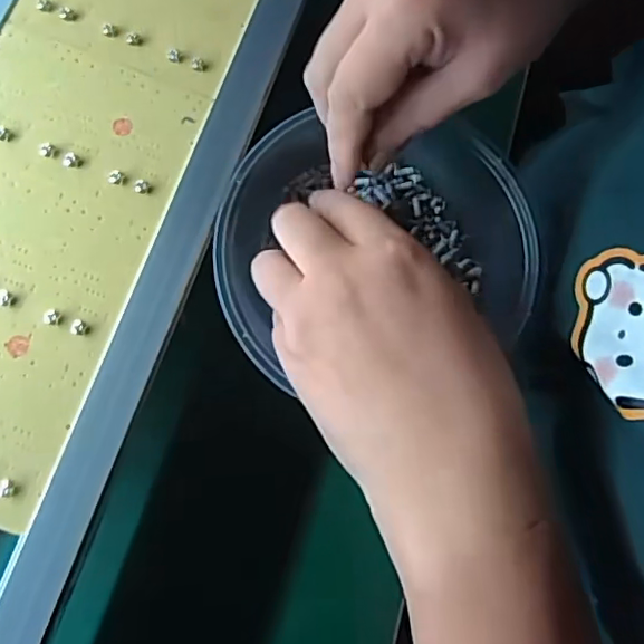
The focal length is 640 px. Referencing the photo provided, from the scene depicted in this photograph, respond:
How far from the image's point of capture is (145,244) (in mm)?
279

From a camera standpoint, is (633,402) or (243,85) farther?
(243,85)

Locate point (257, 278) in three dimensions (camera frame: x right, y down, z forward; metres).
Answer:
(-0.029, -0.021, 0.269)

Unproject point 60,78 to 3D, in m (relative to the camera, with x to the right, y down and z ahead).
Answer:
(-0.126, -0.117, 0.277)

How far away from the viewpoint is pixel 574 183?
0.362 meters

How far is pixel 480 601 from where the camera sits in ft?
0.696

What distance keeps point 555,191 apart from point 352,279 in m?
0.186

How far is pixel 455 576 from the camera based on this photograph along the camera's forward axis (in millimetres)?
215

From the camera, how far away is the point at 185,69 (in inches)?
11.37

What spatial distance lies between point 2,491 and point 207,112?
0.607ft

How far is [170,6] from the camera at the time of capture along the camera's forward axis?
0.946 ft

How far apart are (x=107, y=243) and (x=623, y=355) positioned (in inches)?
8.13

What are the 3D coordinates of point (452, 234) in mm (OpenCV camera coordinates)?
(66, -49, 336)

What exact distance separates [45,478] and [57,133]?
0.491ft

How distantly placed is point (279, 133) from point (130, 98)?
74mm

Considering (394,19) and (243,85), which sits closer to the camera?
(394,19)

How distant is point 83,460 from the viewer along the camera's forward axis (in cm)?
26.7

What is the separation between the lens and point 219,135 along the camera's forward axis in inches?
11.38

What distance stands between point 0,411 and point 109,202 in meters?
0.099

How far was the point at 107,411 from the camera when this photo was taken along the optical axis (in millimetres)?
270
